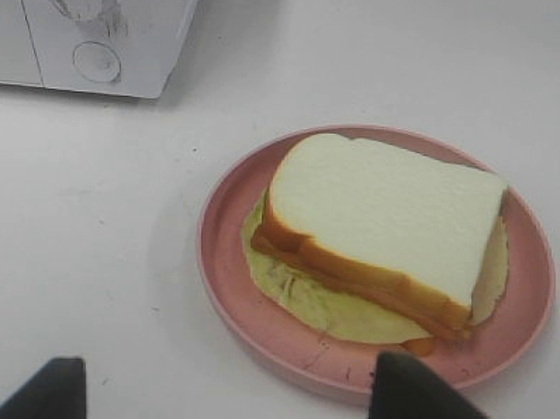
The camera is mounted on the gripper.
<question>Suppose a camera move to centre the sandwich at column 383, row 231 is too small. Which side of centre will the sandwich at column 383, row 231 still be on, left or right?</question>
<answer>Right.</answer>
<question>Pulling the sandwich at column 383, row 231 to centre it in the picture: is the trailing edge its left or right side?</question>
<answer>Right.</answer>
